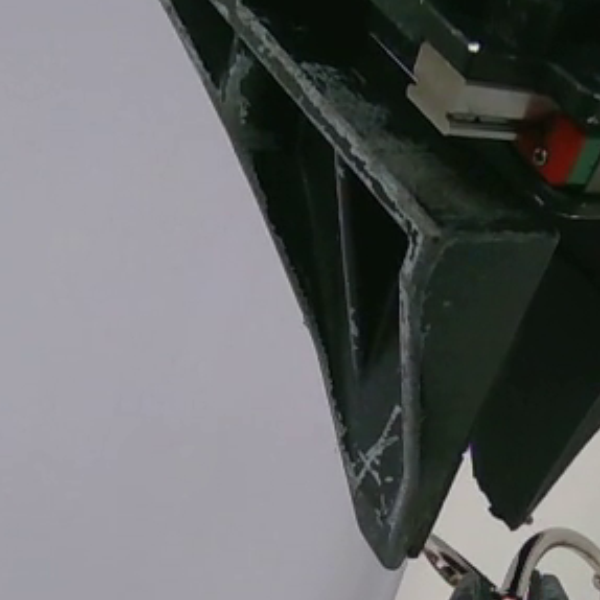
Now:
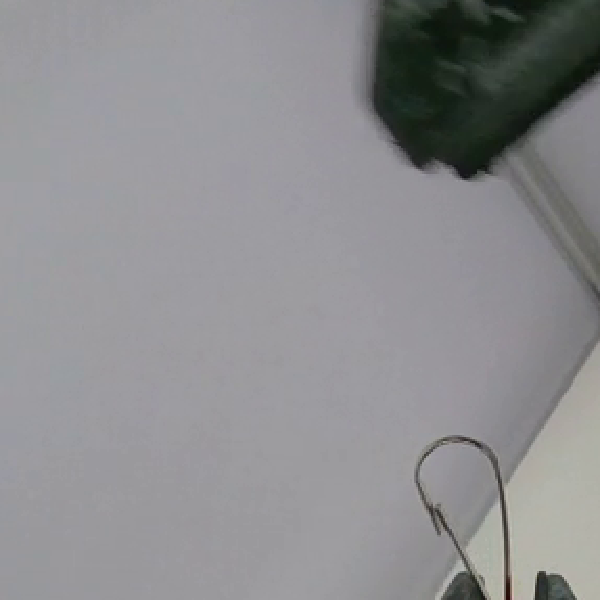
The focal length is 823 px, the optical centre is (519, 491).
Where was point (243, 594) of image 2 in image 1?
[240, 512]
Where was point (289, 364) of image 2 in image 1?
[216, 260]
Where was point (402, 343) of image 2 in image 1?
hidden
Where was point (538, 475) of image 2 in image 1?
hidden
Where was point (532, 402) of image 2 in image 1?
hidden
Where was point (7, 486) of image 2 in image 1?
out of view
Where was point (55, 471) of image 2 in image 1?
[1, 434]
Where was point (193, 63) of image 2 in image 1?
out of view
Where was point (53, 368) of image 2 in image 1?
out of view
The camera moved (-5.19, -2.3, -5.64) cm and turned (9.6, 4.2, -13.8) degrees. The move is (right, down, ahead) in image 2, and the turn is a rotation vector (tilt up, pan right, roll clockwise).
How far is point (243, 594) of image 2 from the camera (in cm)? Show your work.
Match in image 1: (240, 512)
Lens distortion: small
With the camera's turn undone = (240, 512) rotated by (-9.6, -4.2, 13.8) degrees = (154, 575)
Parallax in x = 154 - 243 = -89 px
Pixels from centre = 154 - 519 = -365 px
Depth = (focal length * move right - pixels from centre * move ahead) / parallax = (823 * (-5.19) - (-365) * (-5.64)) / (-89) = (-4271.37 - 2058.6) / (-89) = -6329.97 / (-89) = 71.1 cm
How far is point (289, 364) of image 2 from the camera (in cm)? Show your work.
Match in image 1: (216, 260)
Lens distortion: small
With the camera's turn undone = (216, 260) rotated by (-9.6, -4.2, 13.8) degrees = (207, 327)
Parallax in x = 207 - 289 = -82 px
Pixels from centre = 207 - 519 = -312 px
Depth = (focal length * move right - pixels from centre * move ahead) / parallax = (823 * (-5.19) - (-312) * (-5.64)) / (-82) = (-4271.37 - 1759.68) / (-82) = -6031.05 / (-82) = 73.5 cm
